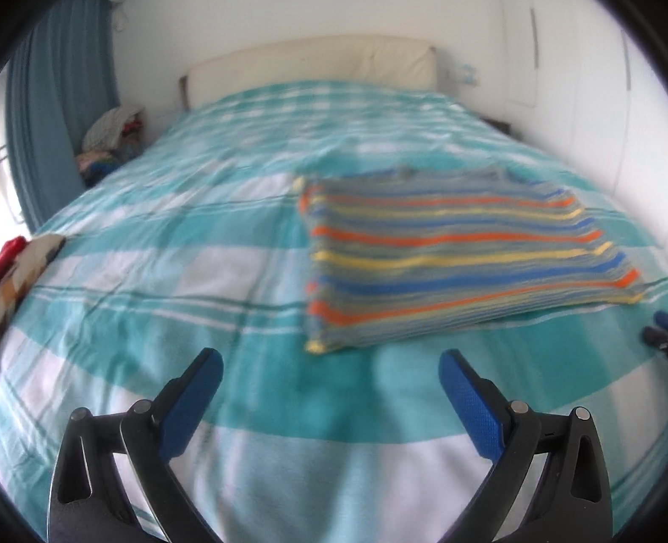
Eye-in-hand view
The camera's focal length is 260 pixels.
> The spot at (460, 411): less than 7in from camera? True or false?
True
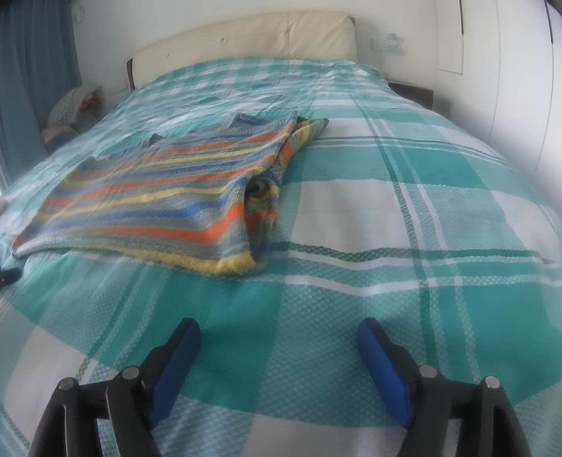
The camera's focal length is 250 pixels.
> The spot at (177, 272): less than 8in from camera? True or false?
True
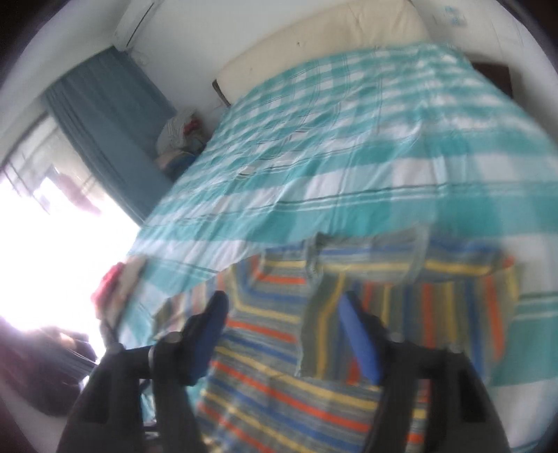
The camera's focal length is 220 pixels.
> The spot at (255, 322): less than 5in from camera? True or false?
False
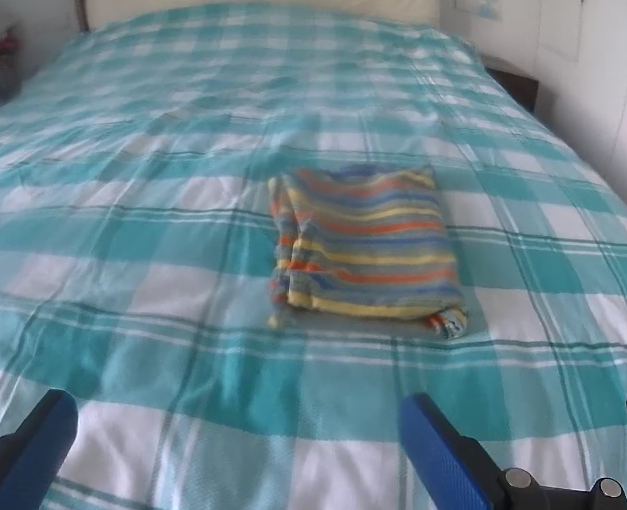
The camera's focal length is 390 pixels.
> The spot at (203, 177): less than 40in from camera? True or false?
True
